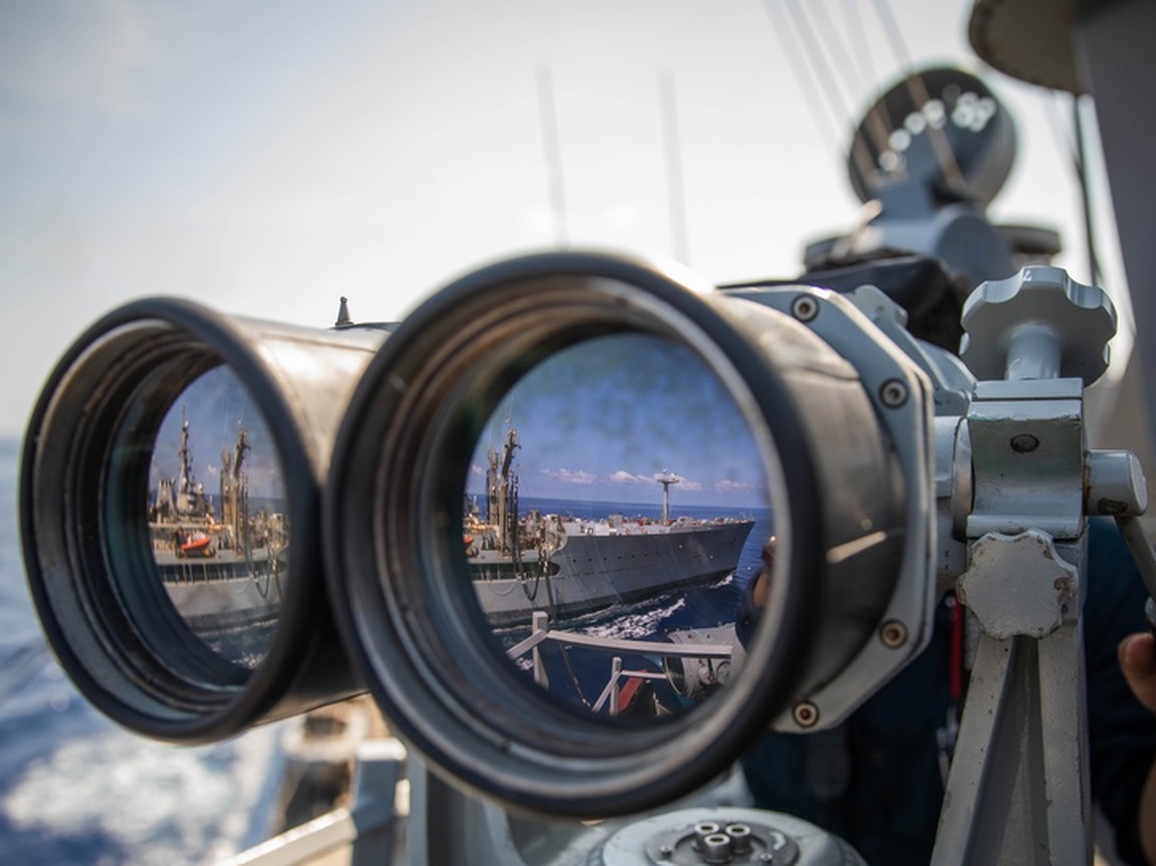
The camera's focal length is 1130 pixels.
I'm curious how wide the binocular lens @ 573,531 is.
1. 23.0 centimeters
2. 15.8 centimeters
2. 15.8 centimeters
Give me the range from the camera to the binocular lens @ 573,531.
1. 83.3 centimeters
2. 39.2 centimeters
2. 39.2 centimeters
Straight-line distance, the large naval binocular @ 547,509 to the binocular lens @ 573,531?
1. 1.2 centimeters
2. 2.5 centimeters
1. 1.2 centimeters
